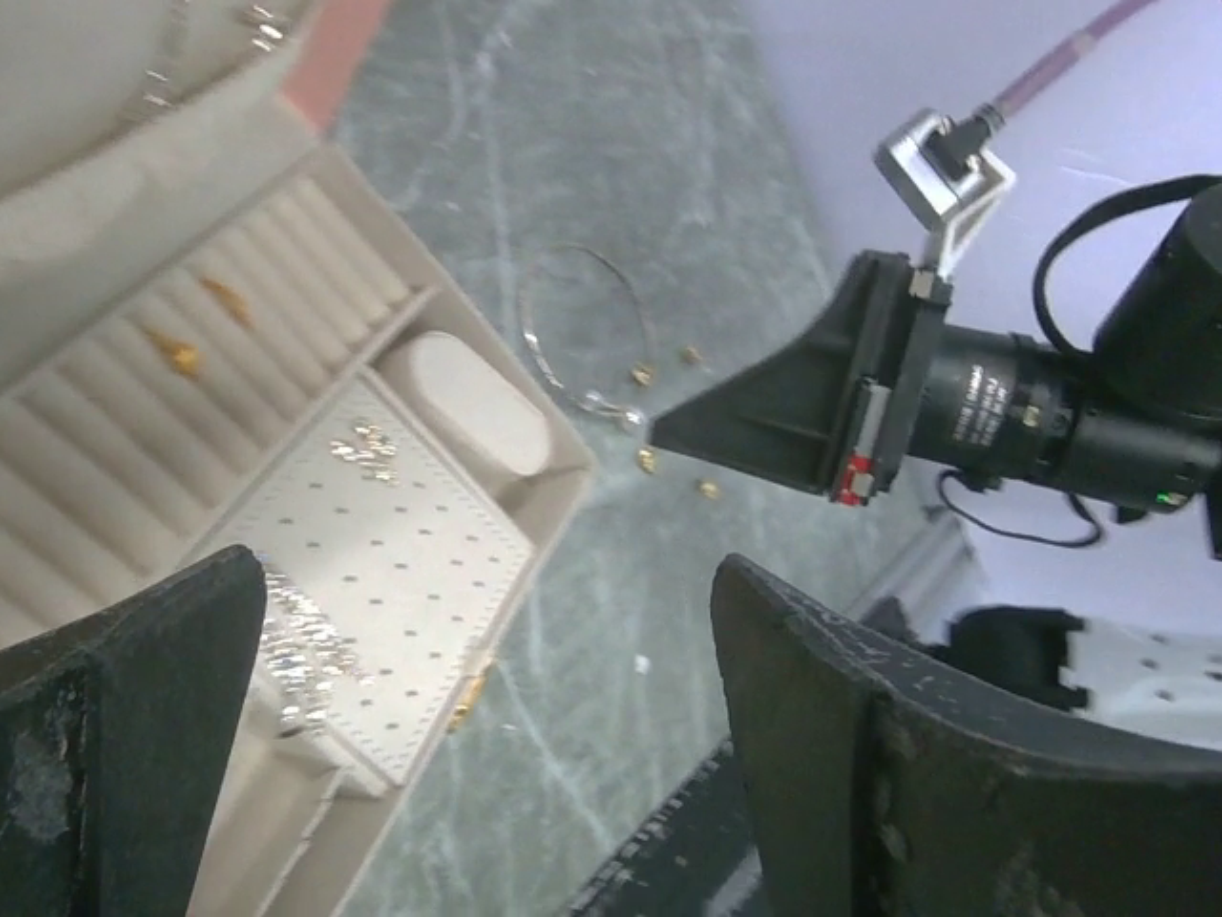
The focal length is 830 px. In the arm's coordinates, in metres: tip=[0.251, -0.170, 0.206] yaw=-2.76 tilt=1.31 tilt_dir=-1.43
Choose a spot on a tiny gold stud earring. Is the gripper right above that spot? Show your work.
Tiny gold stud earring: at (178, 352)
Going straight down, the gripper lands at: (129, 647)
Gap right in the picture ≈ -0.021 m (measured parallel to the ground, though from here the point appears right of the landing spot)
Gap up in the picture ≈ 0.083 m
Picture right, in the arm's axes = (cos(yaw), sin(yaw)) = (cos(-2.76), sin(-2.76)) = (-0.928, -0.372)
Picture up, in the arm's axes = (-sin(yaw), cos(yaw)) = (0.372, -0.928)
Move = gap right × picture right + gap up × picture up = -0.021 × (-0.928, -0.372) + 0.083 × (0.372, -0.928) = (0.050, -0.069) m
New position = tip + move = (0.251, -0.170) + (0.050, -0.069) = (0.301, -0.239) m
Length of the move = √(0.050² + (-0.069)²) = 0.085 m
Lined up (within 0.02 m)? 0.085 ≥ 0.02, so no
